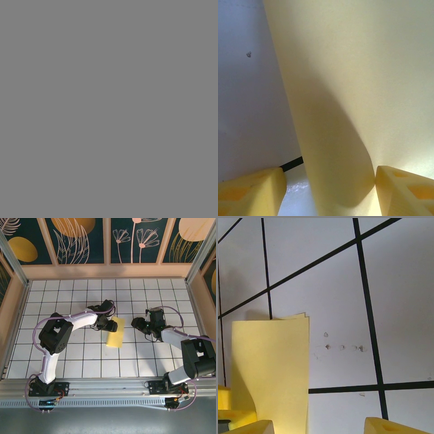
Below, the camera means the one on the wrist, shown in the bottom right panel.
fingertips → the strip at (270, 371) - 12.0 cm.
